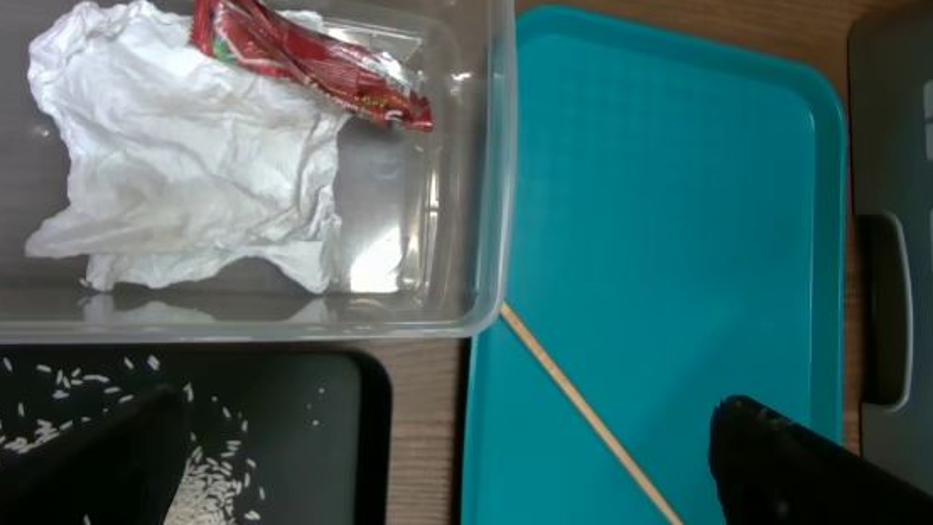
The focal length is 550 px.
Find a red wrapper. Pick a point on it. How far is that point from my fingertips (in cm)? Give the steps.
Where the fingertips would meet: pixel (447, 417), depth: about 9.5 cm
Red wrapper: pixel (242, 34), depth: about 28.2 cm
Forward = object depth - fingertip depth = 28.2 - 9.5 = 18.7 cm
Right of the fingertips: about -10.8 cm
Down from the fingertips: about -13.1 cm
Straight-line distance = sqrt(forward^2 + right^2 + down^2) = sqrt(18.7^2 + (-10.8)^2 + (-13.1)^2) = 25.3 cm
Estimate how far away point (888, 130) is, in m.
0.435
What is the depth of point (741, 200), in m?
0.417
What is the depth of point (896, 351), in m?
0.425
